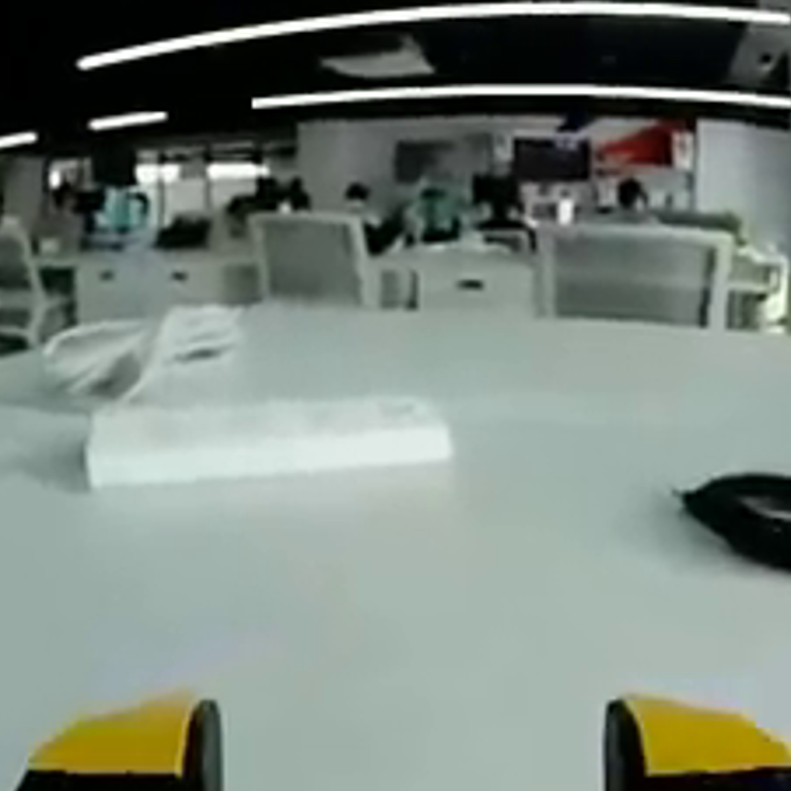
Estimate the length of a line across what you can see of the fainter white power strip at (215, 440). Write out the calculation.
Actual size ≈ 21.2 cm
Endpoints: (88, 449), (444, 425)
Size in pixels = √((444 - 88)² + (449 - 425)²) = 357 px
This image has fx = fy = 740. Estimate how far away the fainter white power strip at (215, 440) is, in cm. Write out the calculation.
Depth = focal length · actual size / size in pixels = 740 · 21.2 / 357 = 43.9 cm
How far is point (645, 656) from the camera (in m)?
0.238
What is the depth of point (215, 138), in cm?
438.8
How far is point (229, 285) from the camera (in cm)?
258.7
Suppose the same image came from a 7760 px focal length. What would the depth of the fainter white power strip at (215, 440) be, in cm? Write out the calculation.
Depth = focal length · actual size / size in pixels = 7760 · 21.2 / 357 = 460.8 cm
